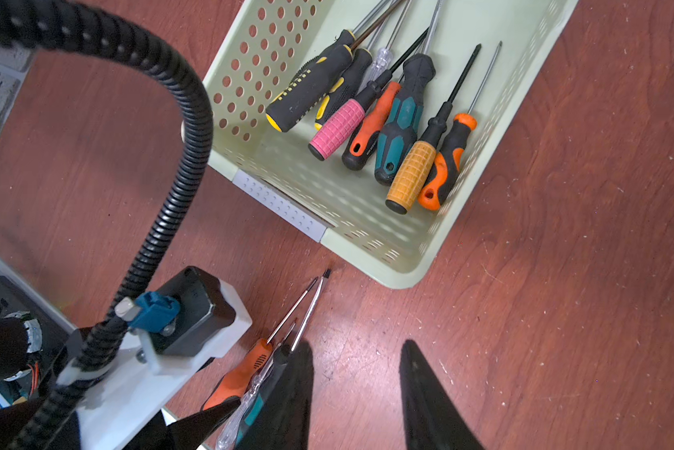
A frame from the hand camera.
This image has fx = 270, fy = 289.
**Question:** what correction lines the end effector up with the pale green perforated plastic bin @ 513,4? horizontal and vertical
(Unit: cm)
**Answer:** 13.5 to the right / 12.9 up

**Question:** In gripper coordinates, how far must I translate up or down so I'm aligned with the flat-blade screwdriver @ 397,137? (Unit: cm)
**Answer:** 3.3 up

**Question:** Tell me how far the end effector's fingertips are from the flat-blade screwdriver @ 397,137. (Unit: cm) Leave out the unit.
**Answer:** 16.8

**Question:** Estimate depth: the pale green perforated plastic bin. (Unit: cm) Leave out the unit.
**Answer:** 24.6

